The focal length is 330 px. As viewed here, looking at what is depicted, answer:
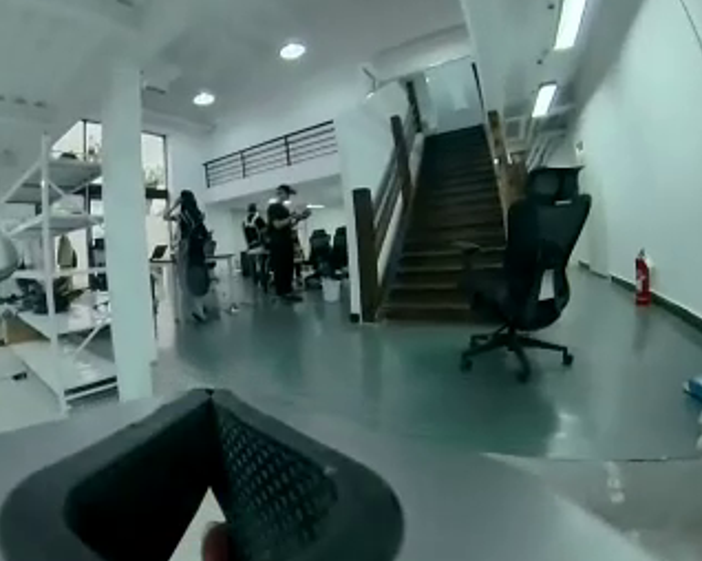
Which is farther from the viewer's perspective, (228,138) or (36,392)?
(228,138)

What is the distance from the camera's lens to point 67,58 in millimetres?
1649

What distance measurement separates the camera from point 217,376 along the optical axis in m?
2.002

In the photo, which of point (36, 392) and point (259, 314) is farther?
point (259, 314)

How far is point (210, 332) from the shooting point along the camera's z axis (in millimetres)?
3065

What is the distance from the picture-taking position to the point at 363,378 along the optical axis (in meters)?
2.038

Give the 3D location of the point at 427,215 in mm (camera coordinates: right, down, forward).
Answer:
(1048, -853, 4697)

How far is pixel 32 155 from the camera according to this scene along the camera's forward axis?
8.955 feet

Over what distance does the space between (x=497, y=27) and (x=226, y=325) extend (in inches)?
149.92

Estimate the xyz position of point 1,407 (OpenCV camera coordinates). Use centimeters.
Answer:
(-237.1, 107.9, 150.3)

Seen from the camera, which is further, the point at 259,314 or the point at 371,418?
the point at 259,314

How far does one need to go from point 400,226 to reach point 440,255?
73.2 centimetres

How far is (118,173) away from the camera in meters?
1.811

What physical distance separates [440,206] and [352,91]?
121.93 inches

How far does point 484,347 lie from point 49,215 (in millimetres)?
2877

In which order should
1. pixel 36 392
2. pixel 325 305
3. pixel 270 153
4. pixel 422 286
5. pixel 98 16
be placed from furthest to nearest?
pixel 270 153
pixel 325 305
pixel 422 286
pixel 36 392
pixel 98 16

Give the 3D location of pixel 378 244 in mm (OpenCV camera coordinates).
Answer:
(295, -376, 3655)

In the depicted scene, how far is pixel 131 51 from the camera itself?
1624mm

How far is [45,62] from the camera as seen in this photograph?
157.6 cm

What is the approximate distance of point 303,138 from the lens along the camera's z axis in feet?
20.607

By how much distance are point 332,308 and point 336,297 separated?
544 mm

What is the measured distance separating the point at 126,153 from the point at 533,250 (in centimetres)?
254.8

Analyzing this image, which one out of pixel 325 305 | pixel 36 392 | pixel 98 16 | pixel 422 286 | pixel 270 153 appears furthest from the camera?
pixel 270 153
